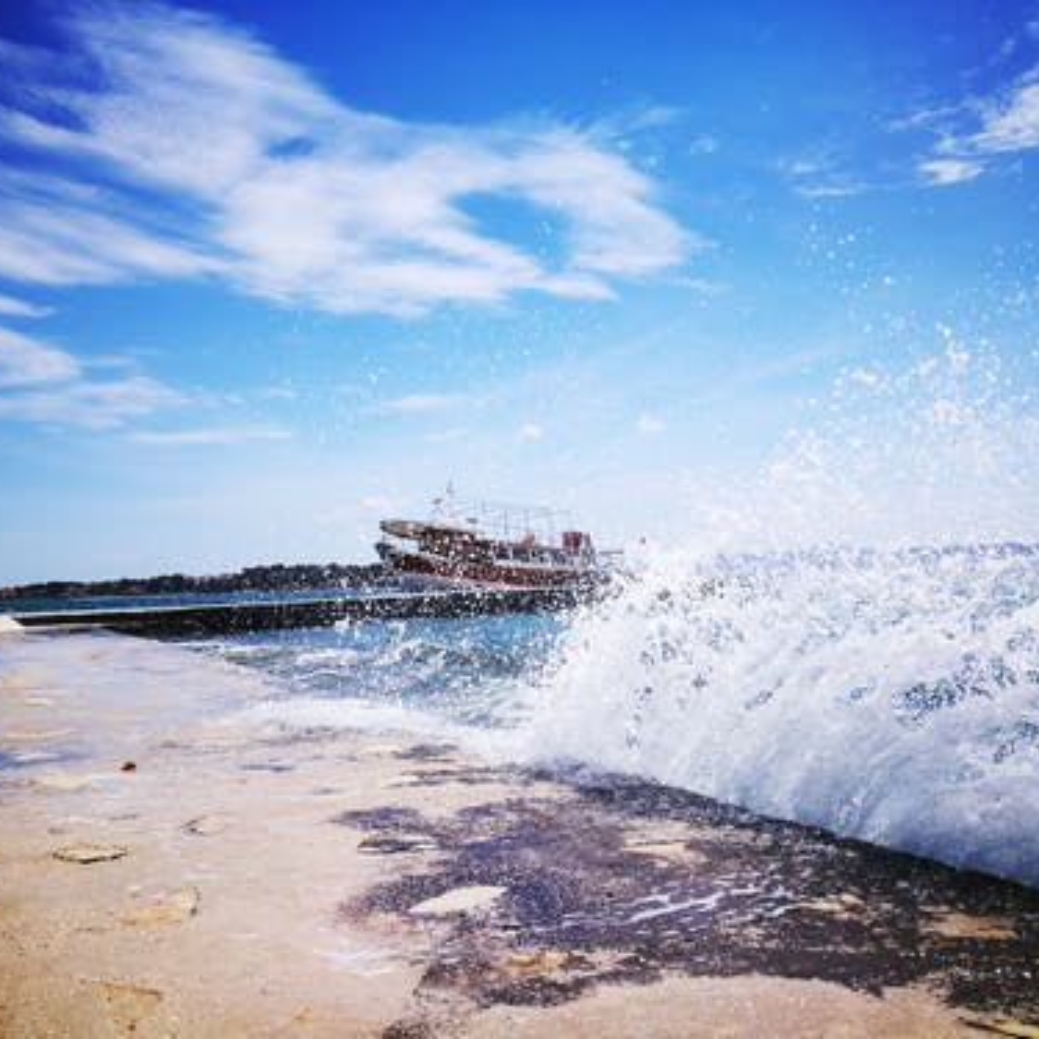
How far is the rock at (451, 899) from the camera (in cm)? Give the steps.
Endpoints: (410, 908), (502, 896)
True size: about 26.7 cm
Apparent size = sqrt((502 - 410)^2 + (908 - 896)^2) = 93 px
Focal length: about 810 px
Distance from the camera = focal length * true size / apparent size = 810 * 26.7 / 93 = 232.5 cm
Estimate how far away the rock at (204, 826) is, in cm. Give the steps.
Endpoints: (185, 828), (229, 821)
True size: about 17.3 cm
Apparent size = sqrt((229 - 185)^2 + (828 - 821)^2) = 45 px
Distance from the camera = focal length * true size / apparent size = 810 * 17.3 / 45 = 311.4 cm
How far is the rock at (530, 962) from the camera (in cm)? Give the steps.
Endpoints: (500, 967), (569, 958)
True size: about 16.5 cm
Apparent size = sqrt((569 - 500)^2 + (967 - 958)^2) = 70 px
Distance from the camera = focal length * true size / apparent size = 810 * 16.5 / 70 = 190.9 cm
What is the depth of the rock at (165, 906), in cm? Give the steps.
Endpoints: (121, 922), (200, 900)
True size: about 23.7 cm
Apparent size = sqrt((200 - 121)^2 + (922 - 900)^2) = 82 px
Distance from the camera = focal length * true size / apparent size = 810 * 23.7 / 82 = 234.1 cm
